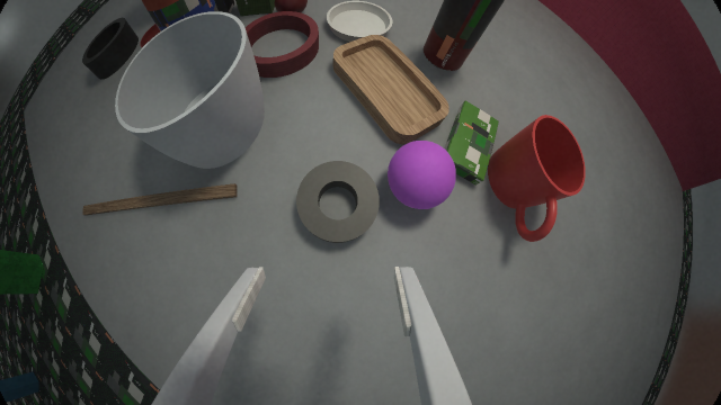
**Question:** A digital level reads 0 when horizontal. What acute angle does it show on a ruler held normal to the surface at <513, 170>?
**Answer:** 2 deg

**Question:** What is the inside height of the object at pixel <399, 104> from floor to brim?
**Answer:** 0.01 m

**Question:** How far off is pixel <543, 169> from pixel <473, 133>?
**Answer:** 0.09 m

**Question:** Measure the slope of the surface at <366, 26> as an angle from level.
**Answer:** 0 deg

